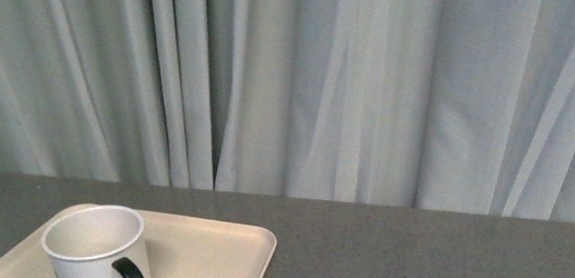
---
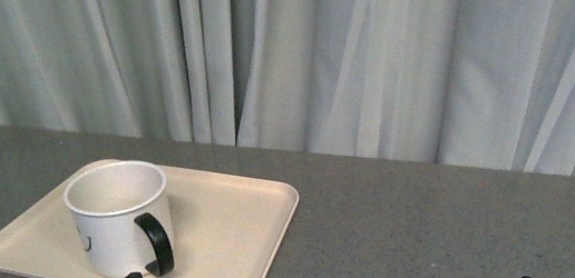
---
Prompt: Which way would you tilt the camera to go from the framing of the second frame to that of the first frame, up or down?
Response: Up.

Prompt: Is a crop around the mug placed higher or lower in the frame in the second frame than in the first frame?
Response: Higher.

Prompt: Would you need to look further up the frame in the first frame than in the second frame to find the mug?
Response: No.

